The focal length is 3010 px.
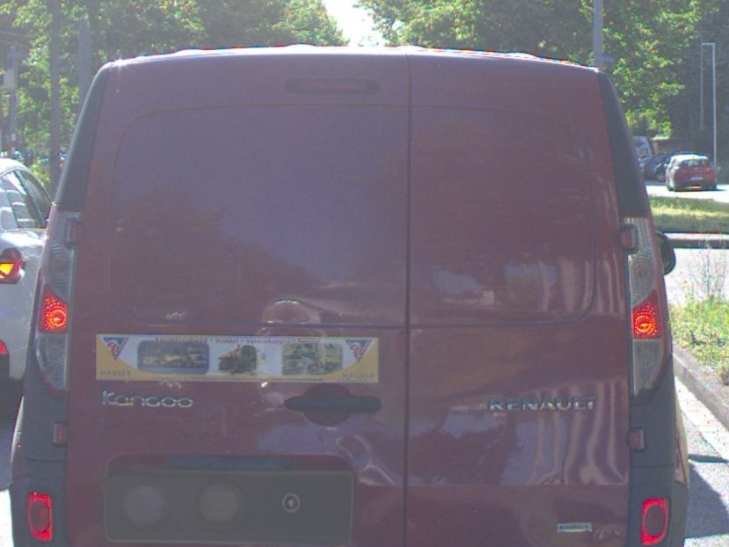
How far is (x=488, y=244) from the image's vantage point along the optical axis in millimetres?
7486

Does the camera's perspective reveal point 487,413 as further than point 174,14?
No

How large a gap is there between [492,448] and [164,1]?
64600 millimetres

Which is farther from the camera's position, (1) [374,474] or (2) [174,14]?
(2) [174,14]

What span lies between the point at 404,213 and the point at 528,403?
0.56 m

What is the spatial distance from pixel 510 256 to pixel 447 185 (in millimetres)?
233

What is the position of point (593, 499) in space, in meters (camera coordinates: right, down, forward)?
(0.57, 0.56, 7.50)

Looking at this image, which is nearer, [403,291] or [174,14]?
[403,291]

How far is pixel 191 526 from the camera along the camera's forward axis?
24.9 feet

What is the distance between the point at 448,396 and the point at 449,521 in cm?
31

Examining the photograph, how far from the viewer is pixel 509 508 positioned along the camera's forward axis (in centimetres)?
749

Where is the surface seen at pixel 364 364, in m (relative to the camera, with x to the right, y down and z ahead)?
(0.00, 0.22, 7.48)

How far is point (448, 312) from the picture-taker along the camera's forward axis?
7522 mm

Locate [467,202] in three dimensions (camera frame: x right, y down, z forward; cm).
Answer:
(25, -17, 748)

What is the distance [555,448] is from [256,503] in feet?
2.48

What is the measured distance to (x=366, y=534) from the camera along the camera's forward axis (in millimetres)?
7472

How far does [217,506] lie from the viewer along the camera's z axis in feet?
25.1

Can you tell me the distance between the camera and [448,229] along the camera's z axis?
7.49 meters

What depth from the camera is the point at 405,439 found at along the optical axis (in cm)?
758

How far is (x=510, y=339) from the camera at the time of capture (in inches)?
295

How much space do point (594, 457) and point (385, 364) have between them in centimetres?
57
